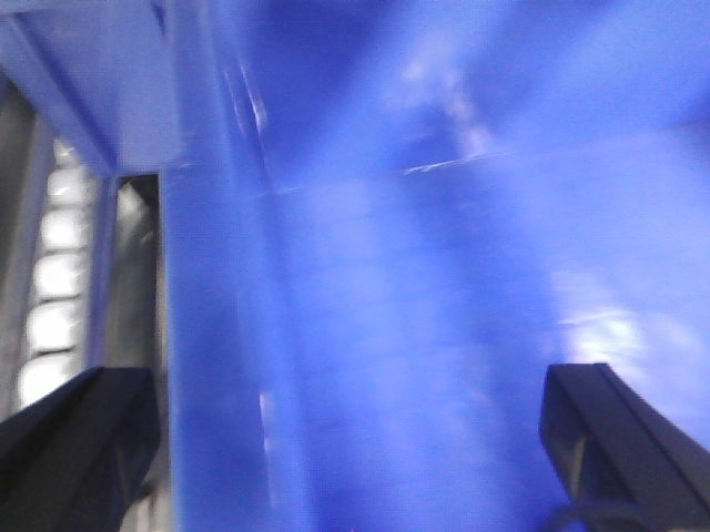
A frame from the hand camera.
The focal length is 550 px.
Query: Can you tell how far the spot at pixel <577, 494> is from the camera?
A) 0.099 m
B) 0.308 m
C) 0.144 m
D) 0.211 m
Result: A
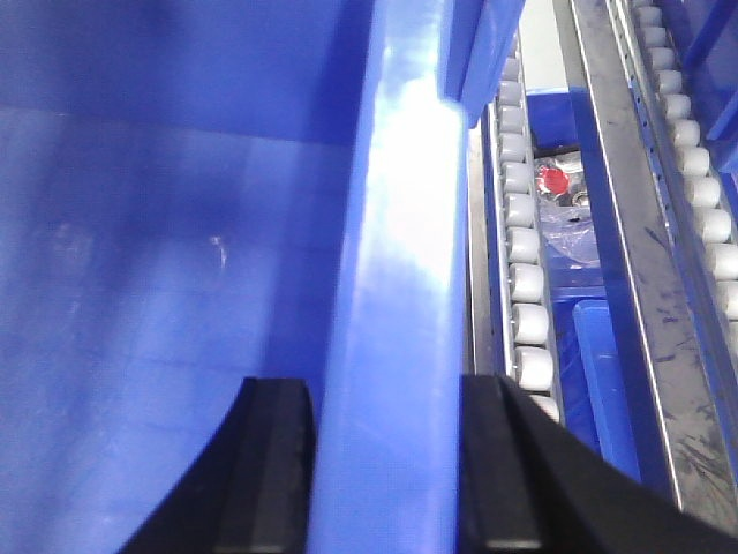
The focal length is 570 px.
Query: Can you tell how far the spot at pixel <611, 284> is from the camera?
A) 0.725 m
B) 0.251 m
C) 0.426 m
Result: C
